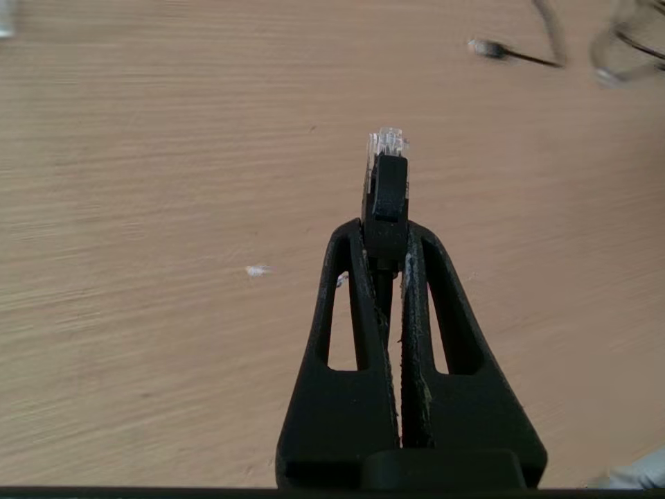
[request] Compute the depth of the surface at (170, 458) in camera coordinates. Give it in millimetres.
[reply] 251 millimetres
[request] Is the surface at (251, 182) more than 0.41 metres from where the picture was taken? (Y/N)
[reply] N
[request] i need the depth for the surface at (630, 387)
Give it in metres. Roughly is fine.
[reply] 0.38 metres
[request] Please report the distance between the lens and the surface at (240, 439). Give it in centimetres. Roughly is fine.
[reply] 27 centimetres
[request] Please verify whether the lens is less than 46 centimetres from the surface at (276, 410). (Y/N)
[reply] Y
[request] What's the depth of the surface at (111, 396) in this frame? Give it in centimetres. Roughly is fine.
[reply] 25 centimetres
